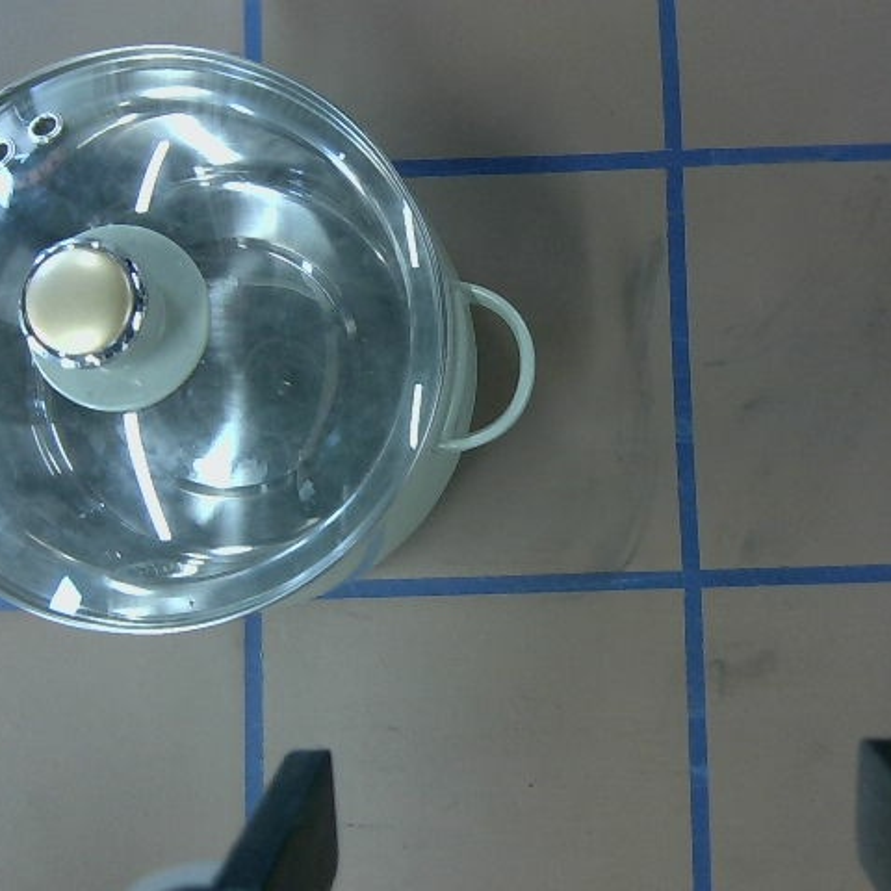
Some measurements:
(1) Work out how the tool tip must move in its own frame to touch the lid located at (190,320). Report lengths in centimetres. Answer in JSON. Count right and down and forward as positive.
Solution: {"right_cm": -13.6, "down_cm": -9.0, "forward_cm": 16.5}
